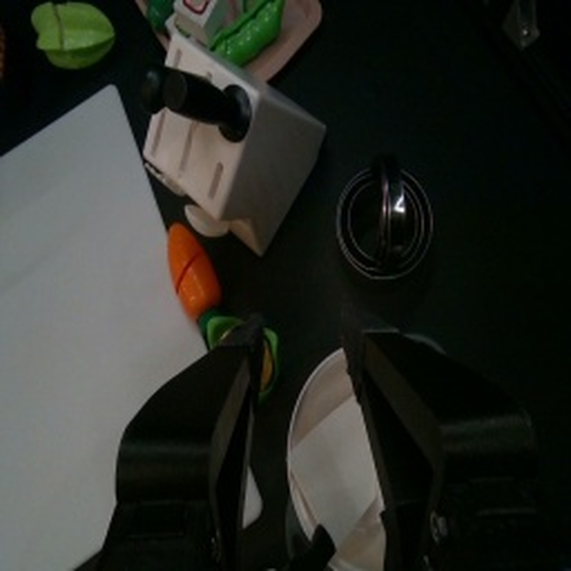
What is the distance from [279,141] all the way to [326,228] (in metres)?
0.092

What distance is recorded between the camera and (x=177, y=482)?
0.070m

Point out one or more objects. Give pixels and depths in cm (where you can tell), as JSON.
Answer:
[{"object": "white bowl", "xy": [337, 458], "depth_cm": 24.5}, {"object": "white knife block", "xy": [233, 146], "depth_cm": 21.8}, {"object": "corn cob", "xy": [268, 364]}, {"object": "pot lid", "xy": [391, 219], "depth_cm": 25.5}, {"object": "carrot", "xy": [192, 264], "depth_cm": 30.0}]

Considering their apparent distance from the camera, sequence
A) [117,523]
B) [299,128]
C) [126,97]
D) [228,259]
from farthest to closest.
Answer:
[126,97], [228,259], [299,128], [117,523]

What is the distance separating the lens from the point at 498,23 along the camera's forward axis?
1.162ft

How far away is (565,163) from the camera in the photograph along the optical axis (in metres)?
0.312

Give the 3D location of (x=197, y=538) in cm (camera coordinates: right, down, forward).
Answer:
(-1.7, 3.6, 6.6)

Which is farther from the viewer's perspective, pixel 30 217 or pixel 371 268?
pixel 30 217

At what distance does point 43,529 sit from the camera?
0.288 m

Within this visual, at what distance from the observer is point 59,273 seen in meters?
0.349

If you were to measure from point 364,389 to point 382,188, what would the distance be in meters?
0.163

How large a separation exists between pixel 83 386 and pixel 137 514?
0.292 meters

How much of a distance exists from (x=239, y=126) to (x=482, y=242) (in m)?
0.225

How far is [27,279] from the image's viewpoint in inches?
13.86

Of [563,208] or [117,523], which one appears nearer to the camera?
[117,523]

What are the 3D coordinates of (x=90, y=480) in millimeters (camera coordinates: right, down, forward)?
(-165, 123, 294)

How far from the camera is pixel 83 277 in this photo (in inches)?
13.56

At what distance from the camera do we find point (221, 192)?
22.6 cm
